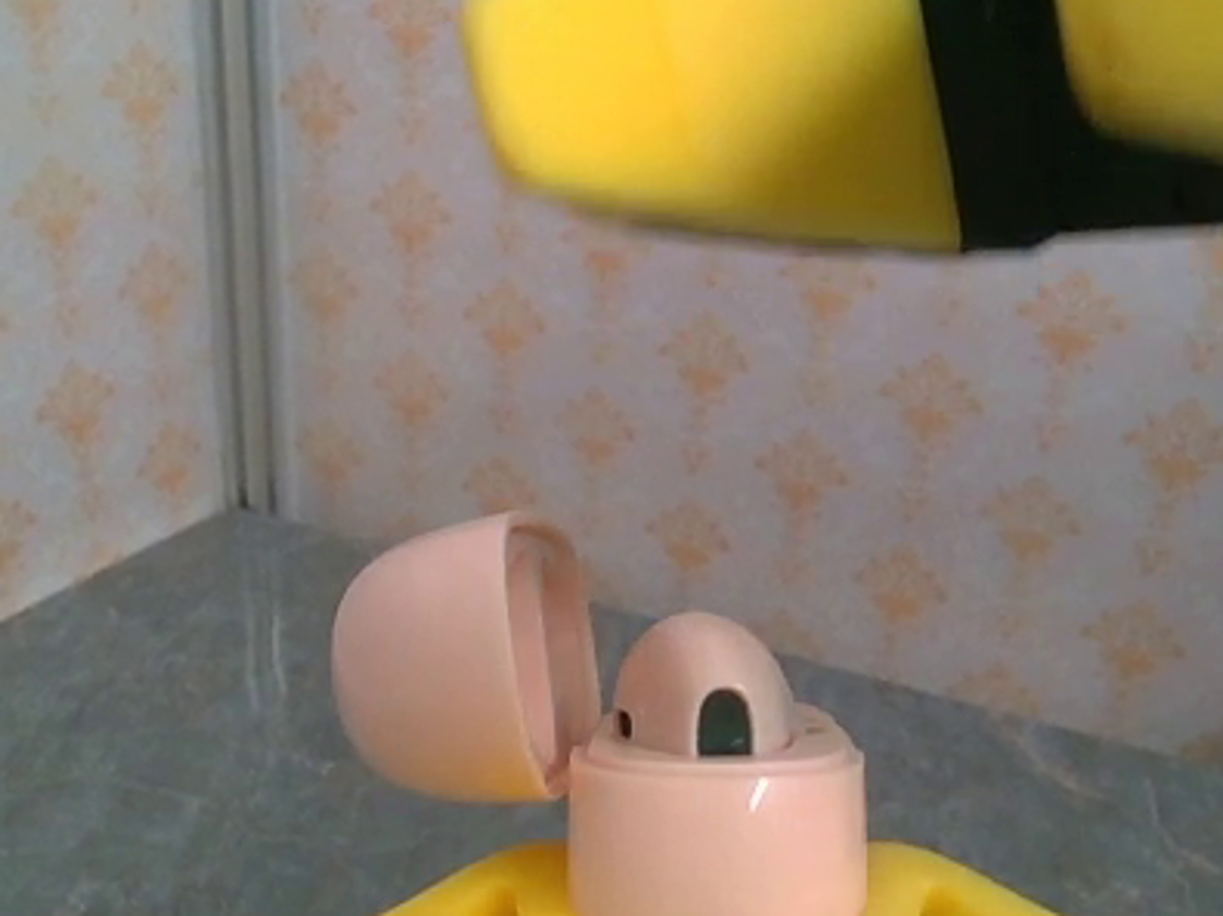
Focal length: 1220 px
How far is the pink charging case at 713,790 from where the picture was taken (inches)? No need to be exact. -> Somewhere near 3 in.
